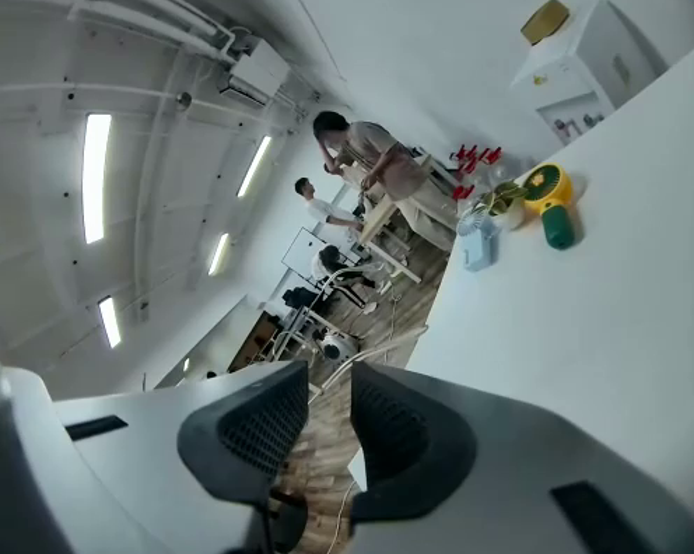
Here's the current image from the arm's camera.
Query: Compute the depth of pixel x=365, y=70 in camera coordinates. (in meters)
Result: About 1.587 m
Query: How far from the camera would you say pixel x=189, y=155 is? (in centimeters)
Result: About 250.8 cm
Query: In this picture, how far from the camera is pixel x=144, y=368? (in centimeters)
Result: About 339.3 cm
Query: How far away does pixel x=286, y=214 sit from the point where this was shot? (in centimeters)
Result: About 524.9 cm
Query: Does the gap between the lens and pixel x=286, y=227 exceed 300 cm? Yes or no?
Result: Yes
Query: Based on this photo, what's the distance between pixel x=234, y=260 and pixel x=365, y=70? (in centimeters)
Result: About 574.1 cm
